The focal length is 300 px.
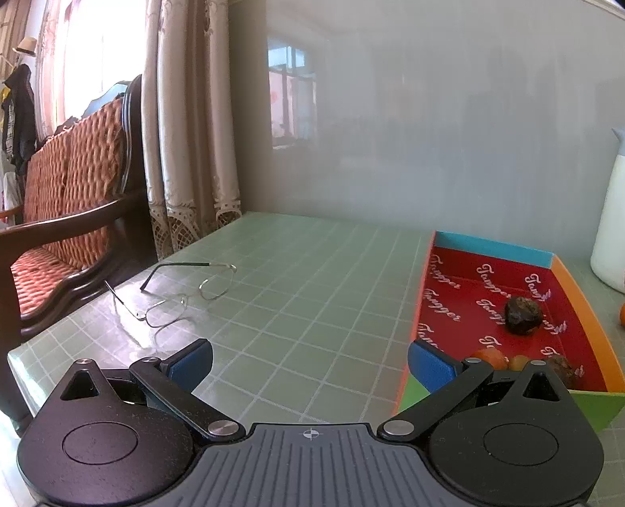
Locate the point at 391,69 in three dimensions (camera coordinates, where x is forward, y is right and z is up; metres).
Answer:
(0.460, 0.143, 0.339)

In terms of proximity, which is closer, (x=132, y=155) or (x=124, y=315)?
(x=124, y=315)

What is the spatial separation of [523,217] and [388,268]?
1.002ft

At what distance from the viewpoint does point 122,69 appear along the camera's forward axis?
0.811 meters

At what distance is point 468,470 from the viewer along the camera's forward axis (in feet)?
0.133

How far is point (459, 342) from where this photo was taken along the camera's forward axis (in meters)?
0.243

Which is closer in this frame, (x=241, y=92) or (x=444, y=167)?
(x=444, y=167)

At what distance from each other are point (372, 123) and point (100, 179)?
705 mm

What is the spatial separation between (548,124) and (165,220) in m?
0.793

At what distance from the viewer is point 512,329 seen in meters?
0.243

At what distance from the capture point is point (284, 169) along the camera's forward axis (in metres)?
0.627

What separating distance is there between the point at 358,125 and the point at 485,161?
0.244 metres

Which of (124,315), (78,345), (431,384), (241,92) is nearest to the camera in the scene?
(431,384)

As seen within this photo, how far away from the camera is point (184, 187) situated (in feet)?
1.920

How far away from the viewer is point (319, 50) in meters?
0.498

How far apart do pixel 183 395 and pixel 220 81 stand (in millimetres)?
634

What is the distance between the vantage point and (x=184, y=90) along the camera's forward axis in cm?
52.4

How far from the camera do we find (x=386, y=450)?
0.052m

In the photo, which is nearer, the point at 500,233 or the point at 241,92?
the point at 500,233

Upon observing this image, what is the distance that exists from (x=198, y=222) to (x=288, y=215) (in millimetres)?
208

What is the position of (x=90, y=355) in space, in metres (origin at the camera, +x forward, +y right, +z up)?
(0.220, -0.217, -0.096)

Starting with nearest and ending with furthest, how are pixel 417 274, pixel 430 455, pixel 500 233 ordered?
1. pixel 430 455
2. pixel 417 274
3. pixel 500 233

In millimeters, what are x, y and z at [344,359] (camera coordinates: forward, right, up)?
(235, 26, -87)
